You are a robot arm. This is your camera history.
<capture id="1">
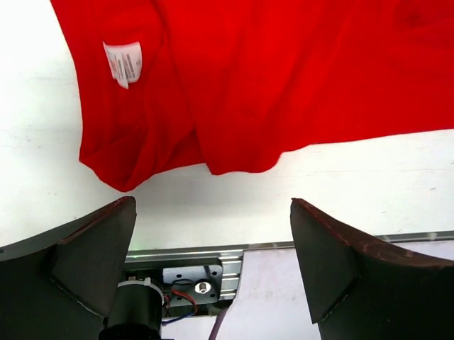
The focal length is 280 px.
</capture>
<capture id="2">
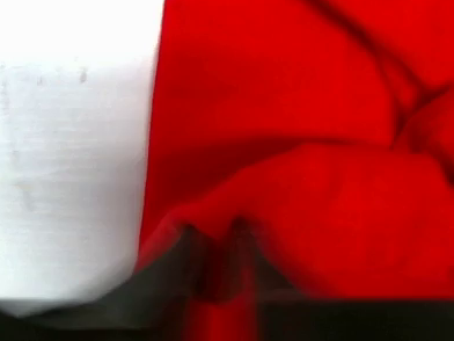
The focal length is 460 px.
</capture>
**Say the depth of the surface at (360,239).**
21.4 centimeters

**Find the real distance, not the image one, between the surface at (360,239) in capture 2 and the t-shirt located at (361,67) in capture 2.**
8.0 centimeters

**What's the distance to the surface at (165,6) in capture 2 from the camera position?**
18.9 centimeters

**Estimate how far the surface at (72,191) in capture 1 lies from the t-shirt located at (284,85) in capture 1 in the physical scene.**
20.5 centimeters

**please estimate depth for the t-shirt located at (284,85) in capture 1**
22.5 centimeters

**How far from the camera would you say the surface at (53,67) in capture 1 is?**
19.5 centimeters

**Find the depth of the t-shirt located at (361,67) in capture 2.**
20.8 centimeters

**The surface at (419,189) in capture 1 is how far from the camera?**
31.1 centimeters

